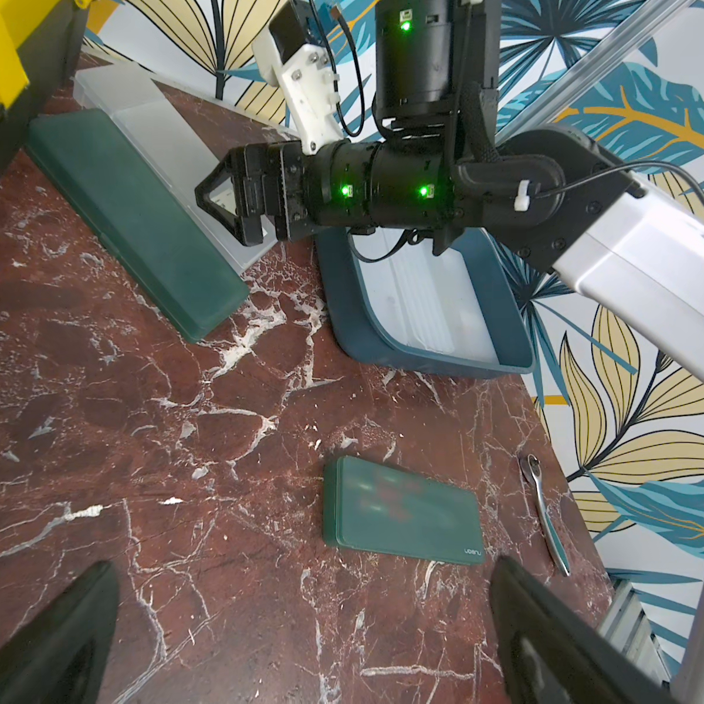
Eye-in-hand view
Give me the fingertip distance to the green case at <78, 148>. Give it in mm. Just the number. 342
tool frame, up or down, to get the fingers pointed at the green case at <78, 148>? up
